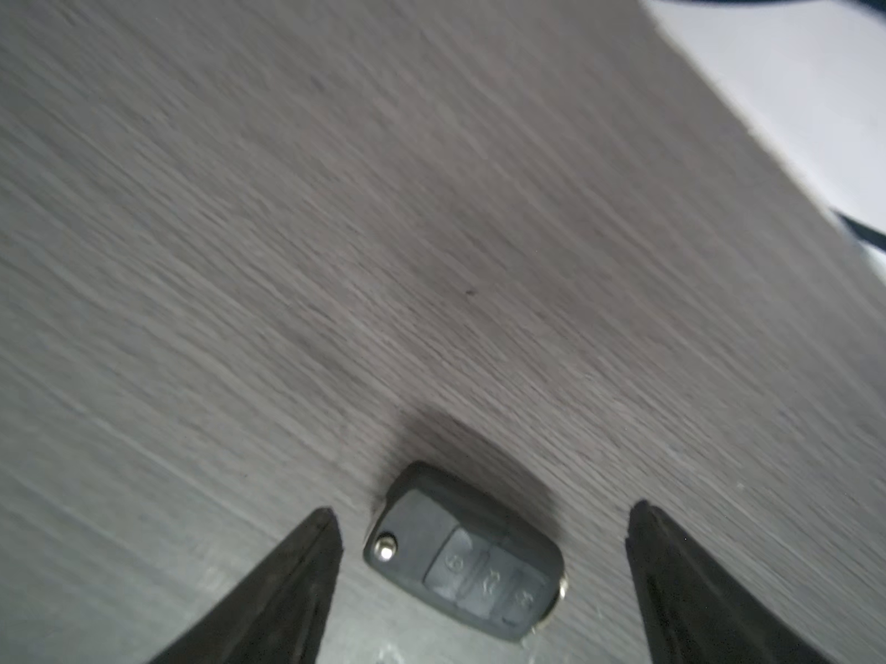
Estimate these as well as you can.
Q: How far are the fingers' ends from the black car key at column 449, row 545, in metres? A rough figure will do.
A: Approximately 0.02 metres.
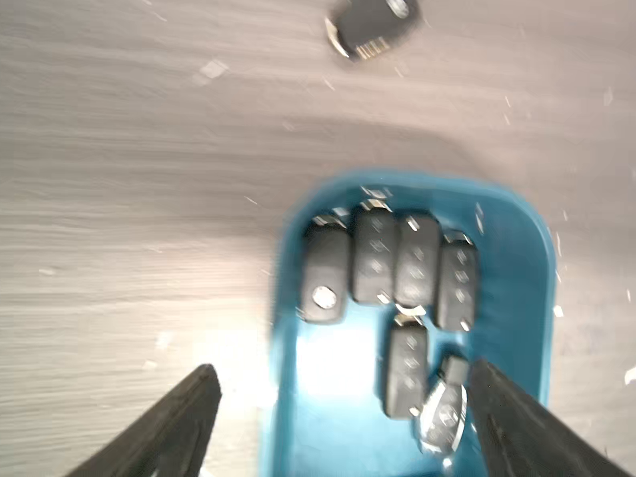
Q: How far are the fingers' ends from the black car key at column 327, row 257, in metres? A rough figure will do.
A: Approximately 0.09 metres.
